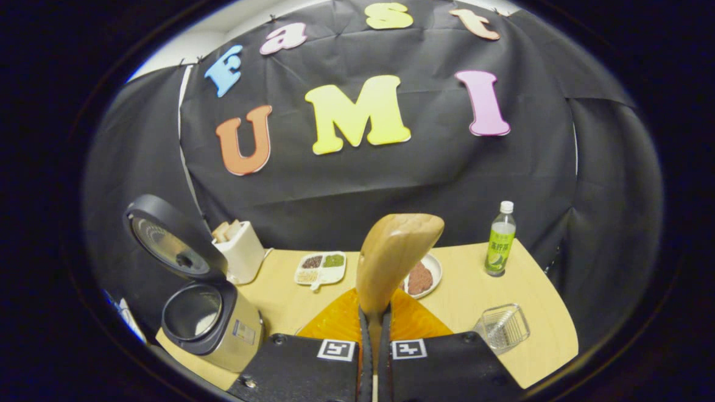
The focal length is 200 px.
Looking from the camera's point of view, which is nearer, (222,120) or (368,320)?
(368,320)

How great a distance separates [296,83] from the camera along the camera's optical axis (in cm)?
61.6

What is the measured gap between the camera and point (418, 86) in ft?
1.881

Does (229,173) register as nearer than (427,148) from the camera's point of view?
No

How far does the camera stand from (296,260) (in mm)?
644

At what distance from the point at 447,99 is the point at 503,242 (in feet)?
1.865

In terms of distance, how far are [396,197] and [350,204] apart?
17.5 cm

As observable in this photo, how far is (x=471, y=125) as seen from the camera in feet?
1.862

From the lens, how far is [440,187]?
0.666 metres

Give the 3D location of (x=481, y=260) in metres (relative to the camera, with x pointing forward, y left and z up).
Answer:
(0.458, -0.358, -0.193)

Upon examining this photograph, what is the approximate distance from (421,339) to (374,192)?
0.664 metres

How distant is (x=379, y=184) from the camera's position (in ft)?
2.324

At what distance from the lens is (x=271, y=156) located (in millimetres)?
710

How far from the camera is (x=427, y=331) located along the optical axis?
73 millimetres

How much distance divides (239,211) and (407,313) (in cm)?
89.3

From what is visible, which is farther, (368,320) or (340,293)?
(340,293)

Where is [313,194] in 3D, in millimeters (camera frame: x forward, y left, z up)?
(752, 171, 29)

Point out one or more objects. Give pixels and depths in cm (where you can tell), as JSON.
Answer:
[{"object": "divided dish", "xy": [320, 268], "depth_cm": 56.7}, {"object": "cooker", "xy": [209, 318]}, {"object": "light wooden table", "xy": [468, 291], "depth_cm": 36.8}, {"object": "white chopstick holder", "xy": [240, 249], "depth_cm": 51.8}, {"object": "clear container", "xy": [502, 327]}, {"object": "wooden spoon", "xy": [396, 254], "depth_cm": 8.1}]
